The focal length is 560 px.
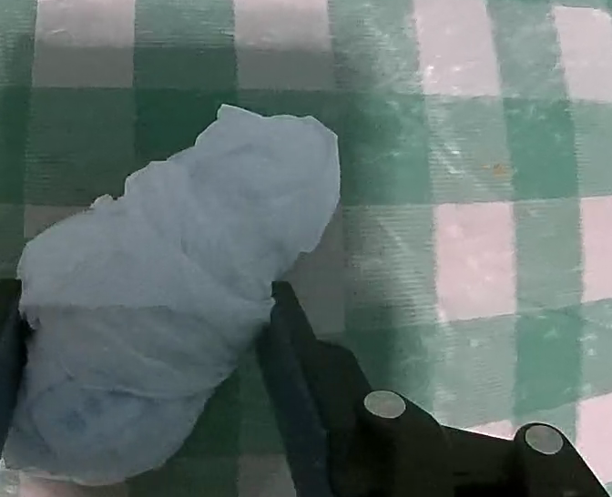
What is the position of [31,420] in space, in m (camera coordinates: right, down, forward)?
(-0.051, 0.036, 0.098)

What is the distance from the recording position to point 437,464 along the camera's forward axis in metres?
0.076

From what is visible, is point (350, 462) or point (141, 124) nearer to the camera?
point (350, 462)

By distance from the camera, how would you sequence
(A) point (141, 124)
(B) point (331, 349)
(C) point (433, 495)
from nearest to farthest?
(C) point (433, 495) < (B) point (331, 349) < (A) point (141, 124)

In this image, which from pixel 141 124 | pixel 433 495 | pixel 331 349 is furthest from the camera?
pixel 141 124

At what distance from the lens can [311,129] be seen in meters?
0.115

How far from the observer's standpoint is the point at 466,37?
17.5 cm

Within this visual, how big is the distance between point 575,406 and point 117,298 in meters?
0.163

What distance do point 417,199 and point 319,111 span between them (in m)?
0.040

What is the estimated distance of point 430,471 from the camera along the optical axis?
0.075m

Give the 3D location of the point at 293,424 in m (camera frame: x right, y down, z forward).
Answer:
(-0.001, 0.030, 0.093)

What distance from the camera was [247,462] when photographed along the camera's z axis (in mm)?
149

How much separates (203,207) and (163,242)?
10 millimetres

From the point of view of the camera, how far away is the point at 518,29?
18.0 cm

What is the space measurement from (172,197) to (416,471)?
0.216 feet

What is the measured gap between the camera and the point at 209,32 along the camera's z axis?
0.155 metres

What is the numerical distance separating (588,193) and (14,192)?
0.188m

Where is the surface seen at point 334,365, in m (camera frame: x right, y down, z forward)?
(0.006, 0.020, 0.096)

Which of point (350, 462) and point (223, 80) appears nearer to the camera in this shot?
point (350, 462)

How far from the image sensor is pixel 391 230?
167mm

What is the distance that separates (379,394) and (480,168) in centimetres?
10.7

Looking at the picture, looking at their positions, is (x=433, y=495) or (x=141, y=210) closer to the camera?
(x=433, y=495)

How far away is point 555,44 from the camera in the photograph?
0.599 ft
